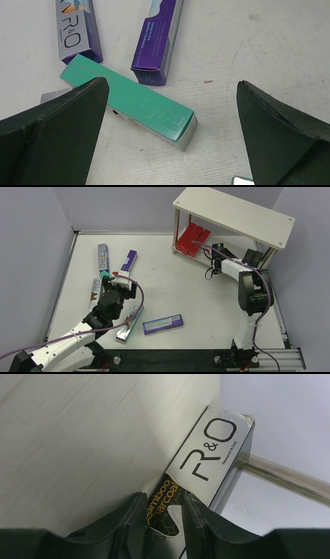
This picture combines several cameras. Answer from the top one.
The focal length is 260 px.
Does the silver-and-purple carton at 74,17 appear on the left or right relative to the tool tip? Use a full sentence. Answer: For alignment with the silver-and-purple carton at 74,17, the direction of travel is left.
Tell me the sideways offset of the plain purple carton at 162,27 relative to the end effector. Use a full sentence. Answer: Taken left-right from the claw, the plain purple carton at 162,27 is located 22 mm left.
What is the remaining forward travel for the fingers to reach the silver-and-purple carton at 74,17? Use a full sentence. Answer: Only counting the approach direction, the silver-and-purple carton at 74,17 is forward of the fingertip plane by 219 mm.
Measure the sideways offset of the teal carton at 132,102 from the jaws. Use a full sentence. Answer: Centering the tool tip on the teal carton at 132,102 calls for a sideways translation of 51 mm left.
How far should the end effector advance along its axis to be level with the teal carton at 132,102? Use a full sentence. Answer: The gripper's remaining advance to be level with the teal carton at 132,102 is 65 mm.
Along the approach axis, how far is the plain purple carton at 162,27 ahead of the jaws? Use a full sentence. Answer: The approach depth from the fingertips to the plain purple carton at 162,27 is about 173 mm.
